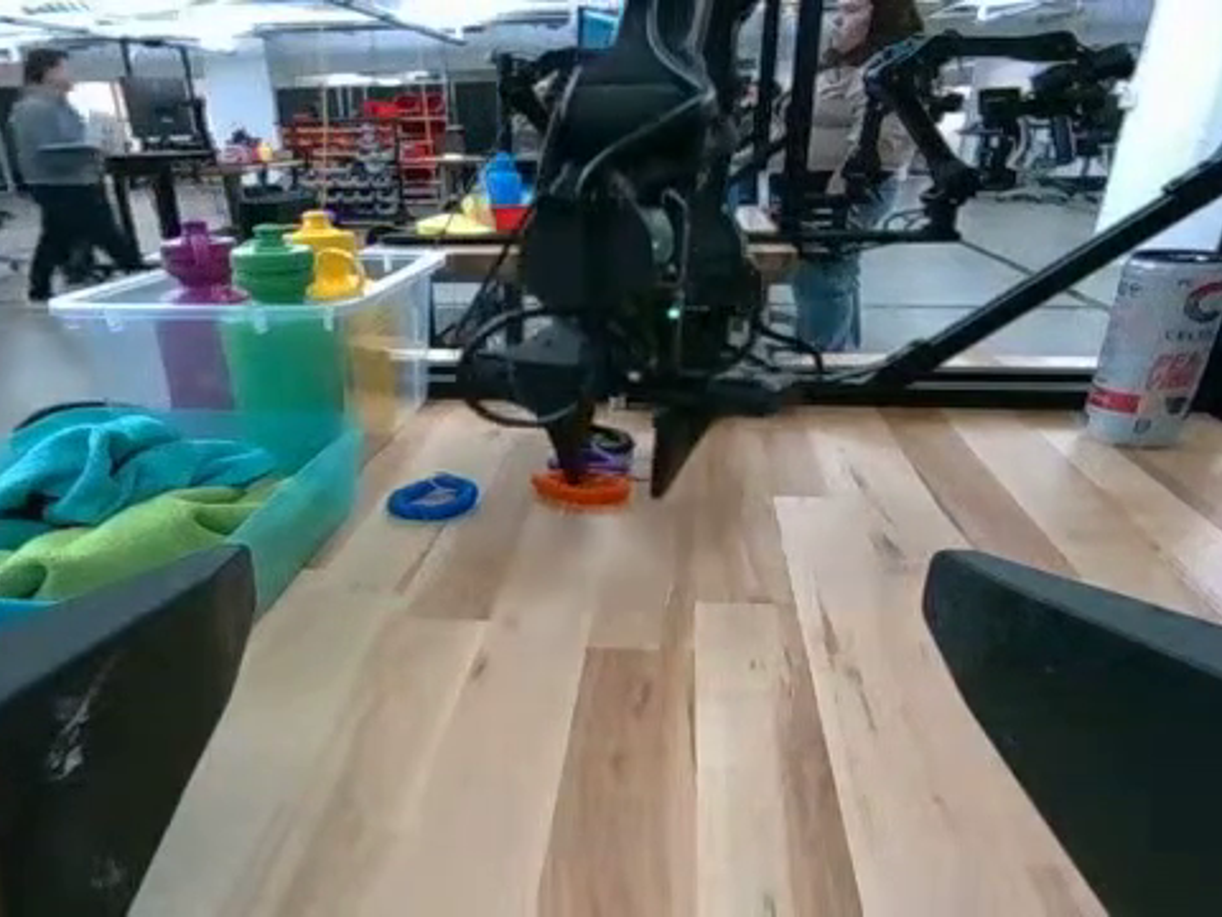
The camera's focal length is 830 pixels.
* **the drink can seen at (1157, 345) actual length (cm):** 14.9
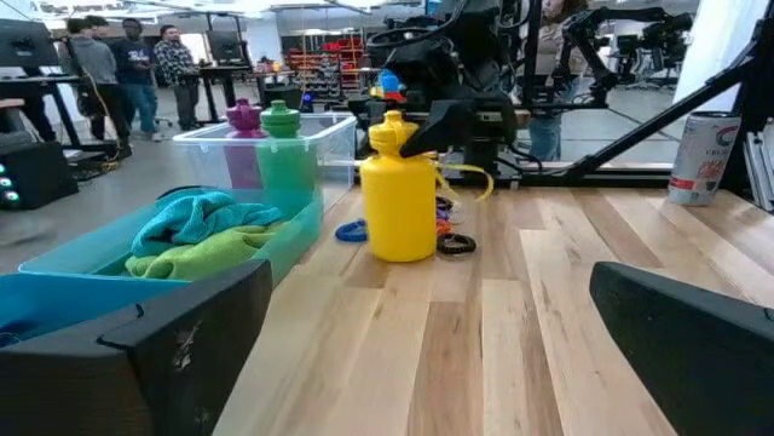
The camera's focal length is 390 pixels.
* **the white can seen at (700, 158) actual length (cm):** 15.0
